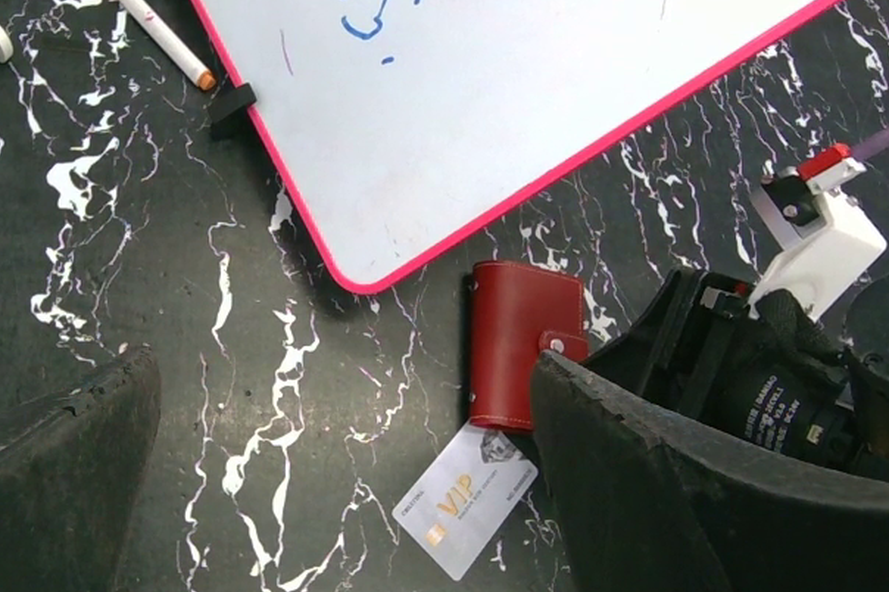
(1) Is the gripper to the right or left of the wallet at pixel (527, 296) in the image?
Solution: left
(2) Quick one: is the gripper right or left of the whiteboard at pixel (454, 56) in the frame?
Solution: left
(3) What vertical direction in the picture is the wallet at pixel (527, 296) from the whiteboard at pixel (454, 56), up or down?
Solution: down
